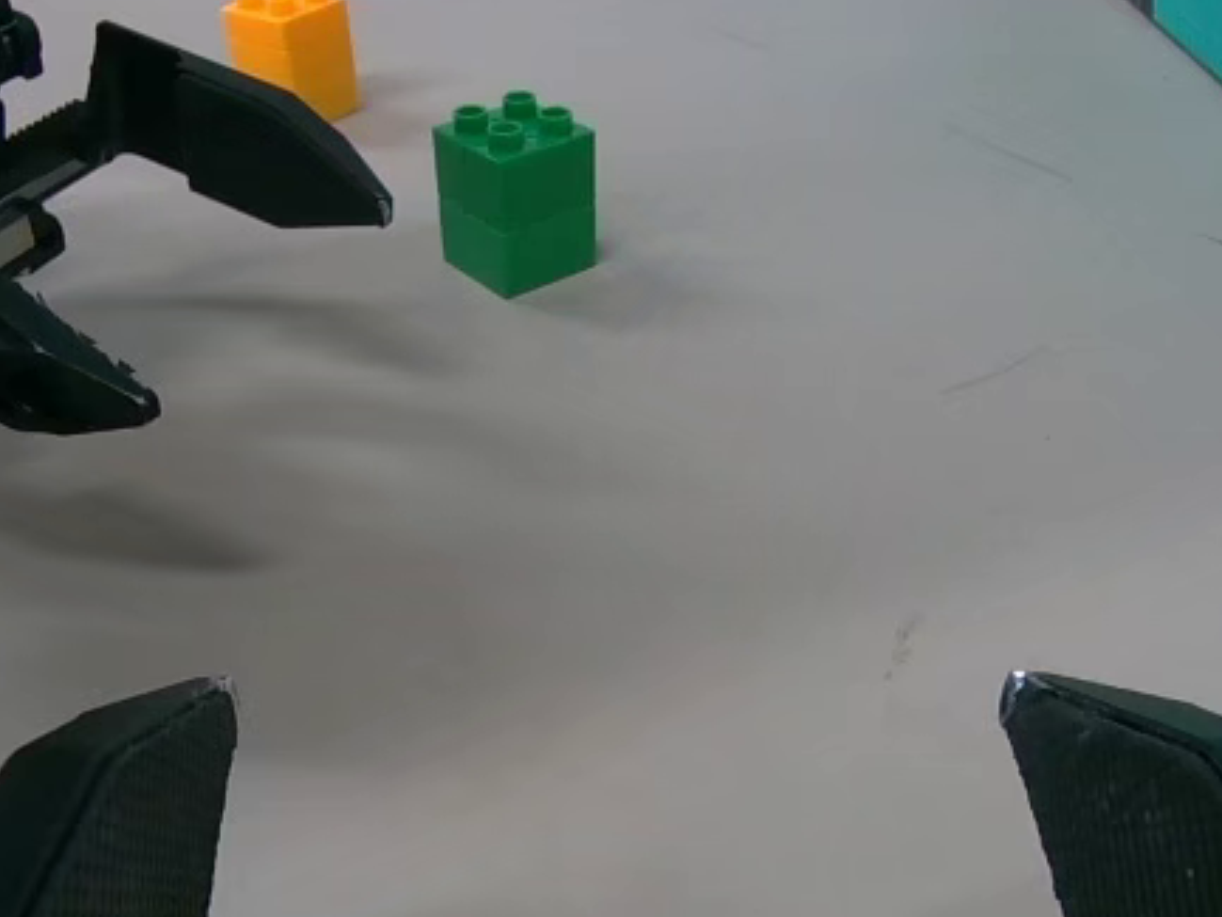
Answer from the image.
Q: How far from the yellow-orange cube at (292,49) is the green cube at (517,196)?
A) 1.7cm
B) 13.2cm
C) 3.3cm
D) 6.6cm
A: B) 13.2cm
Q: To grasp the green cube at (517,196), what opening width is needed?
A) 2.6cm
B) 4.1cm
A: B) 4.1cm
Q: What depth would a depth sensor at the camera report for the green cube at (517,196)?
A) 27.4cm
B) 68.5cm
C) 17.4cm
D) 43.3cm
A: A) 27.4cm
